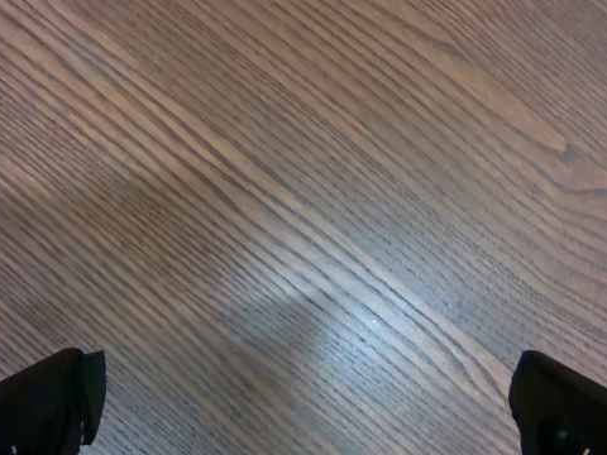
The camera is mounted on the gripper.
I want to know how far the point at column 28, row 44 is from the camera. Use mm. 180mm
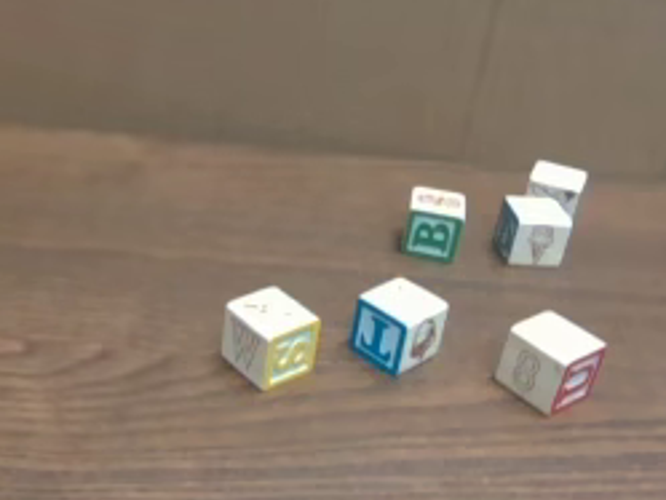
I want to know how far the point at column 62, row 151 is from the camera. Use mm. 569mm
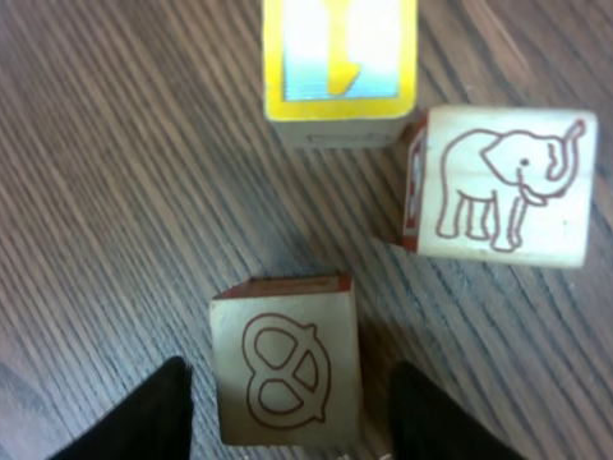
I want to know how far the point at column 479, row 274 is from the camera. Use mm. 106mm
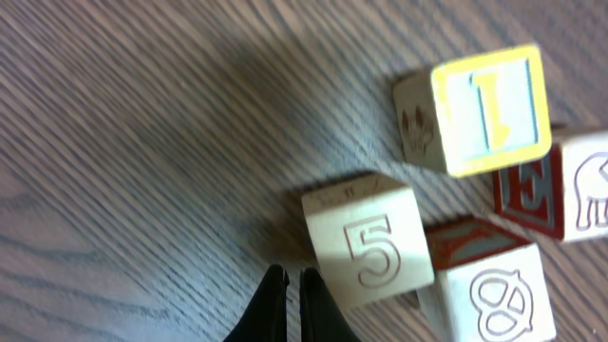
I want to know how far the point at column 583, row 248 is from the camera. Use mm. 118mm
